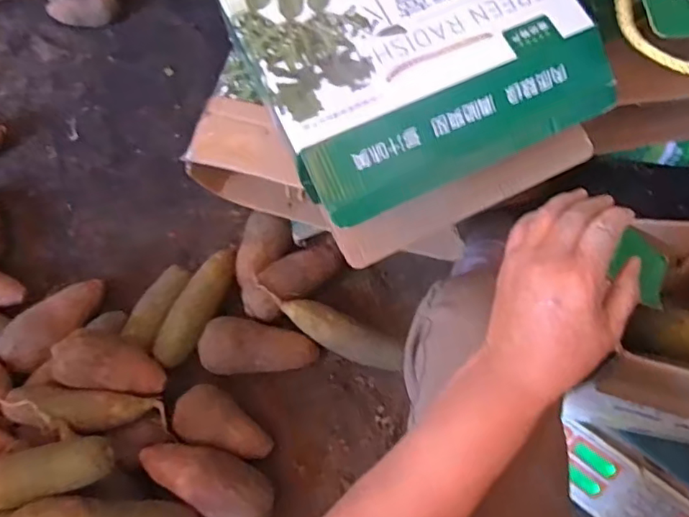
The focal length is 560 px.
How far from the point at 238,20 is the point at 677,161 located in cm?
72.0

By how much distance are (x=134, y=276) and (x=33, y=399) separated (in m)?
0.257

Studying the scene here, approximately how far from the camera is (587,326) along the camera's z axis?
32.8 cm

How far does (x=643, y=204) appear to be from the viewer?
911mm

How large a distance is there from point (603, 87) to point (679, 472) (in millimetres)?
476

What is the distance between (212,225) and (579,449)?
2.129 feet

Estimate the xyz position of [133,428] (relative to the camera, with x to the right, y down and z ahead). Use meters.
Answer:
(-0.261, 0.213, 0.743)

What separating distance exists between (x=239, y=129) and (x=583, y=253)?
1.596 ft

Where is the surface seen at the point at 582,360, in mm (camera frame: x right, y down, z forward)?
(146, 62, 331)

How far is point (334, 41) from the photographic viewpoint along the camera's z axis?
577mm

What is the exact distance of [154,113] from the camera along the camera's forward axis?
1.021 m

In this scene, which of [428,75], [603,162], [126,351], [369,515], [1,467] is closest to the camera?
[369,515]

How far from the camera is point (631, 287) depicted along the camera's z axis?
346 millimetres

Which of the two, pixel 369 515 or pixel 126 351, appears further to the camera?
pixel 126 351

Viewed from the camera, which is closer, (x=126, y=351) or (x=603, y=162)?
(x=126, y=351)

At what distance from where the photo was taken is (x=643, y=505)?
68.7cm

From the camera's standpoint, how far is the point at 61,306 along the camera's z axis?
0.837 meters

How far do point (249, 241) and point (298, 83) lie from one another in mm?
351

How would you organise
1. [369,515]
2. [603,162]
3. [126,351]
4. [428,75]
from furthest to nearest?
[603,162], [126,351], [428,75], [369,515]

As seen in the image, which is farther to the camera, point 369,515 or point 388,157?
point 388,157

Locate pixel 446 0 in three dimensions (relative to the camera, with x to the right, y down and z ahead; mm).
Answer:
(112, -277, 584)

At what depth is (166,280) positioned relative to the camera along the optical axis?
2.839 feet

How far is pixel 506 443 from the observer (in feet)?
1.105
